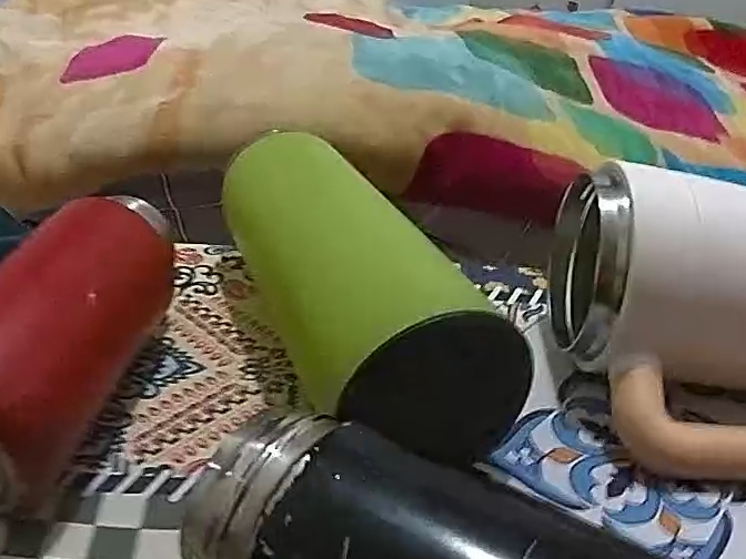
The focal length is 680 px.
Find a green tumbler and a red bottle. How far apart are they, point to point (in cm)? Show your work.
Green tumbler: pixel (394, 345), depth ~ 17.7 cm
Red bottle: pixel (6, 385), depth ~ 16.0 cm
Gap in the image plane ~ 10.5 cm
Depth gap = 17.7 - 16.0 = 1.7 cm
Distance = sqrt(gap in the image plane**2 + depth gap**2) = sqrt(10.5**2 + 1.7**2) = 10.6 cm
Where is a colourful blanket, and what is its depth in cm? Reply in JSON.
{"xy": [111, 70], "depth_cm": 49.0}
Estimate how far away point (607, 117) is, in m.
0.619
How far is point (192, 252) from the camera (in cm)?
31.6
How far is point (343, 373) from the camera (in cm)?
18.1
